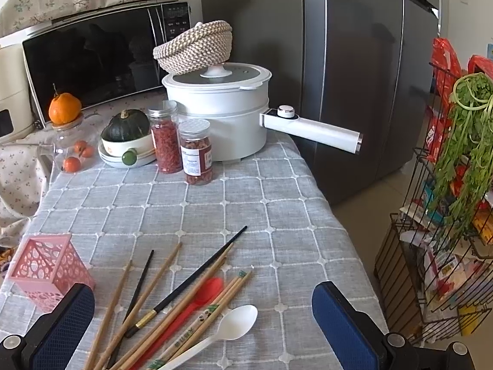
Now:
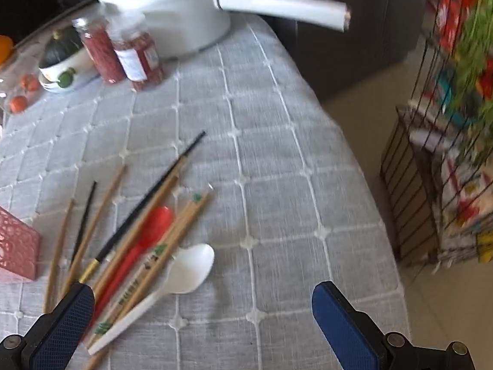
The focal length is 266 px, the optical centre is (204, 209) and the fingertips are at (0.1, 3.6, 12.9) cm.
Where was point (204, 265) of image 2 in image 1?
[248, 320]
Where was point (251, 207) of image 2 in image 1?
[282, 284]
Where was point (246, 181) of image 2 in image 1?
[279, 266]
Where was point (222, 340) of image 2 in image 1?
out of view
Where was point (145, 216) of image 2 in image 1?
[200, 283]
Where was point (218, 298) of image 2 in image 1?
[257, 345]
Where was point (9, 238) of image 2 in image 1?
[74, 277]
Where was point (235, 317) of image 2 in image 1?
[270, 359]
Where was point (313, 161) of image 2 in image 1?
[327, 254]
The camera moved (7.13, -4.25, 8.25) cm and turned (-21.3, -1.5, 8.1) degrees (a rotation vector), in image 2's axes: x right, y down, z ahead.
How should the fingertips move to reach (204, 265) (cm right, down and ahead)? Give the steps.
Same point in image 1: (248, 320)
Lens distortion: too large to triangulate
Estimated depth ≈ 23.4 cm
Right of the camera = (x − centre x) × depth / focal length = (204 − 204) × 23.4 / 266 = 0.0 cm
Down from the camera = (y − centre y) × depth / focal length = (265 − 209) × 23.4 / 266 = 4.9 cm
From the fingertips = (right, down, depth) − fingertips = (0.0, 4.9, 23.4) − (0.1, 3.6, 12.9) = (-0.1, 1.3, 10.5) cm
Is that point where the fingertips would close? no
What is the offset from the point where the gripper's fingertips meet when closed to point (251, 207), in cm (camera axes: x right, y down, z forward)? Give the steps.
Same point in image 1: (282, 284)
Lens distortion: too large to triangulate
Estimated depth ≈ 26.4 cm
Right of the camera = (x − centre x) × depth / focal length = (251 − 204) × 26.4 / 266 = 4.7 cm
Down from the camera = (y − centre y) × depth / focal length = (207 − 209) × 26.4 / 266 = -0.2 cm
From the fingertips = (right, down, depth) − fingertips = (4.7, -0.2, 26.4) − (0.1, 3.6, 12.9) = (4.6, -3.8, 13.5) cm
Is that point where the fingertips would close? no
